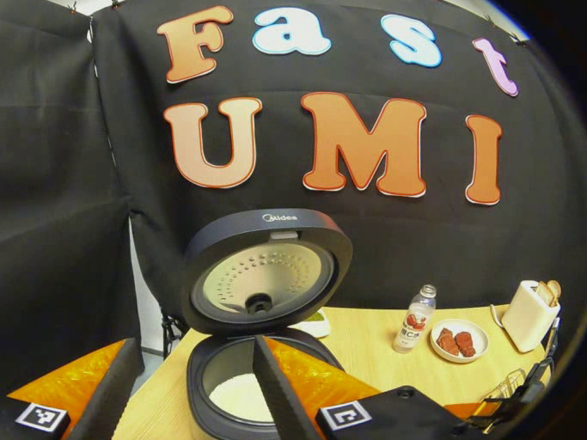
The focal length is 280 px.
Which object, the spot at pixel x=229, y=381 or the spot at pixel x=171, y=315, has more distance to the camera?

the spot at pixel x=171, y=315

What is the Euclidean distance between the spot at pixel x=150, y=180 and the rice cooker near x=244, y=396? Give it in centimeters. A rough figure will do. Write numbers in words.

ninety centimetres

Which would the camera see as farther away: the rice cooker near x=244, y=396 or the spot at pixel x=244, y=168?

the spot at pixel x=244, y=168

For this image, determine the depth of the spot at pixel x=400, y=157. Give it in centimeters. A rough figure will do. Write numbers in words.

seventy-one centimetres

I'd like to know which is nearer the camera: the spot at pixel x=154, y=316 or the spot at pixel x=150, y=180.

the spot at pixel x=150, y=180

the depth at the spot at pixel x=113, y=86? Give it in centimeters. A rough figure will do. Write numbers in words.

seventy-eight centimetres

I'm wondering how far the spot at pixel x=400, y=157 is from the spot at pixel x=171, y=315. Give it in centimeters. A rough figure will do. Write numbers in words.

one hundred twenty-nine centimetres

